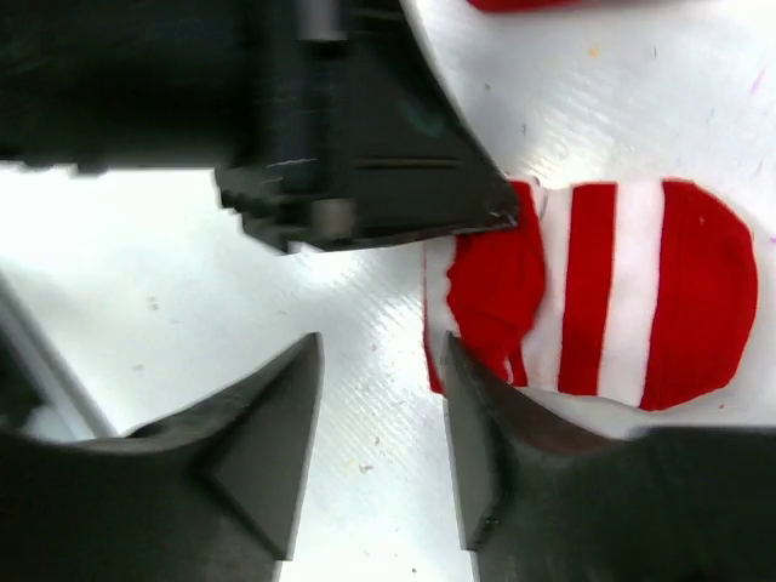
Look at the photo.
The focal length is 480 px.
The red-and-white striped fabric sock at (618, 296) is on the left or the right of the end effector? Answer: Right.
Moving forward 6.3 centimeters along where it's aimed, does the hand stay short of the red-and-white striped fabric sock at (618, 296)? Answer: No.
